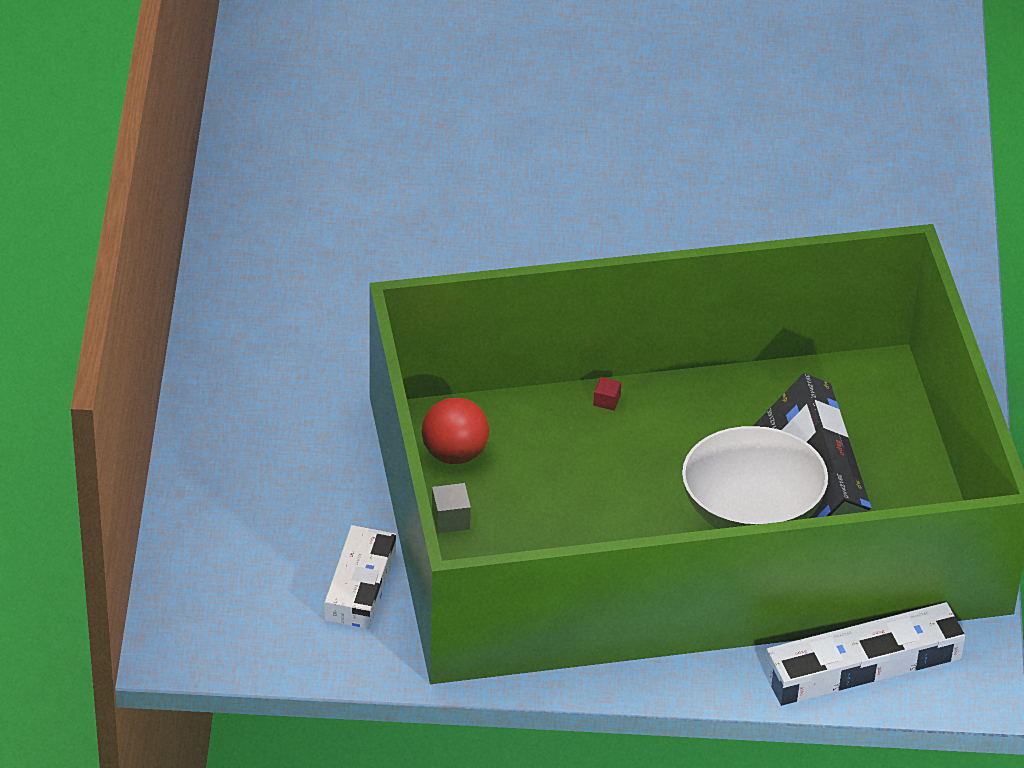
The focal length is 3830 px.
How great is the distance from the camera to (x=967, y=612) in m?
3.866

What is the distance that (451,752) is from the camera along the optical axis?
16.045 feet

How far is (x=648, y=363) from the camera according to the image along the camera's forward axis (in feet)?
13.422

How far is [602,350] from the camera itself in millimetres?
4064

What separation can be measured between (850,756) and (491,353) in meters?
1.103

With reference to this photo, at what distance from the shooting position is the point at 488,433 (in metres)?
3.979

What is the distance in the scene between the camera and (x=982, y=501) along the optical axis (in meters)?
3.757

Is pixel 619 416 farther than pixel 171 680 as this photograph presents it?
Yes

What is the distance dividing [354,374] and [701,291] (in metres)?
0.384

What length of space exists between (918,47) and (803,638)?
93.0cm

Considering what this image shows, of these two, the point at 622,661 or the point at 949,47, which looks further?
the point at 949,47

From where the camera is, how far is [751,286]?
13.235ft

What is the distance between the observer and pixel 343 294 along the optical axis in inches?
164.41

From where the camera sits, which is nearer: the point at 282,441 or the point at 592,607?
the point at 592,607

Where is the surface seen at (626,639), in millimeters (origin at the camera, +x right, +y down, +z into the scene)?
(114, 254, 3801)

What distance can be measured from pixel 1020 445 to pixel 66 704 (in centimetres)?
136.8

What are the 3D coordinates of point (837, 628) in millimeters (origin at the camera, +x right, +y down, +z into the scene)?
(327, 246, 3847)
